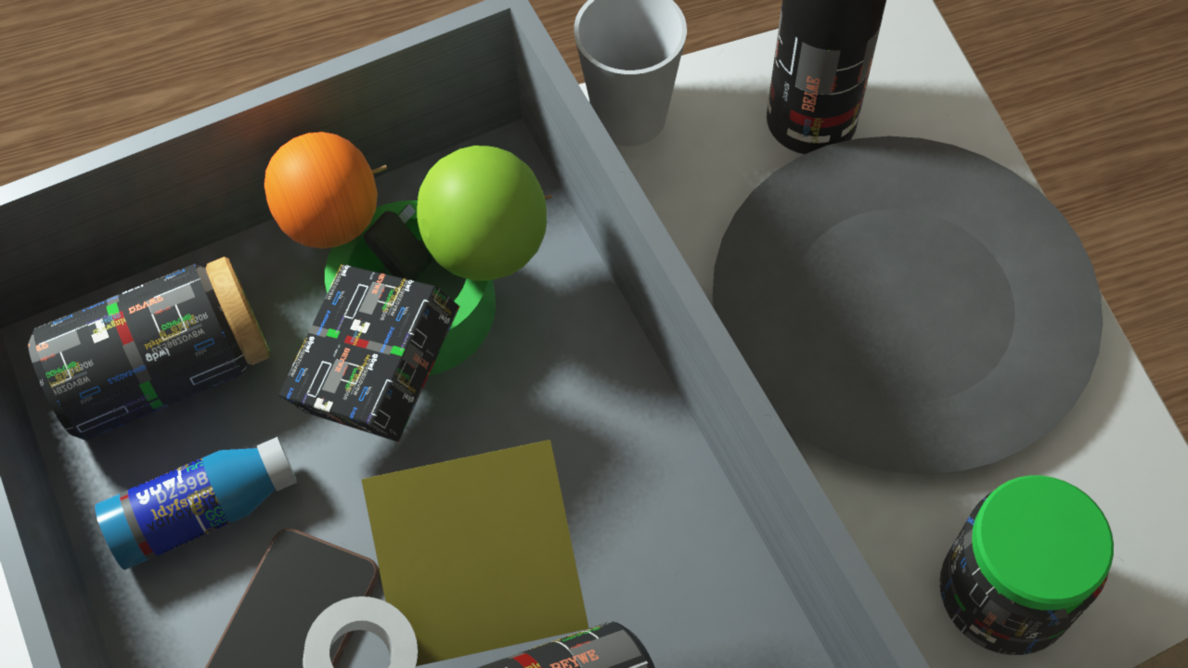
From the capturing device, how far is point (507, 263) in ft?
2.83

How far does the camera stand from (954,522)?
2.894 ft

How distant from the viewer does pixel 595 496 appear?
2.923ft

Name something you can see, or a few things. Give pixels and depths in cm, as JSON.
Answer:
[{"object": "tile", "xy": [477, 551], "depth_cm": 77.7}, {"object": "cup", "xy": [630, 48], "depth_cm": 100.4}]

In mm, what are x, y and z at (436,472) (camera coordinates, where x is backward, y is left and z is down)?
(-778, 84, 74)

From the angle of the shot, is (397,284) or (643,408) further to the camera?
(643,408)

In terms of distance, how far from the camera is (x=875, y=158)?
99.2cm

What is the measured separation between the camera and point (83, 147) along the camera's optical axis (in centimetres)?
185.4

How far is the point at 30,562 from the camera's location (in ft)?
2.50

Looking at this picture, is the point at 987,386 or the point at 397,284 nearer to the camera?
the point at 397,284

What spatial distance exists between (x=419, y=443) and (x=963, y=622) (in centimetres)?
34.2

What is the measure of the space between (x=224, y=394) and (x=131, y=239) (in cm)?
11.8

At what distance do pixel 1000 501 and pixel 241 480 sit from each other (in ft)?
1.42

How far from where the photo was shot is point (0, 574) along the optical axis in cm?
87.8

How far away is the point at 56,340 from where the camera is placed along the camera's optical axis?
0.86 metres

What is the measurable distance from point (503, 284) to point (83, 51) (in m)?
1.19

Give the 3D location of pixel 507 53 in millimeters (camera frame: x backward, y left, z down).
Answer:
(-957, 57, -184)
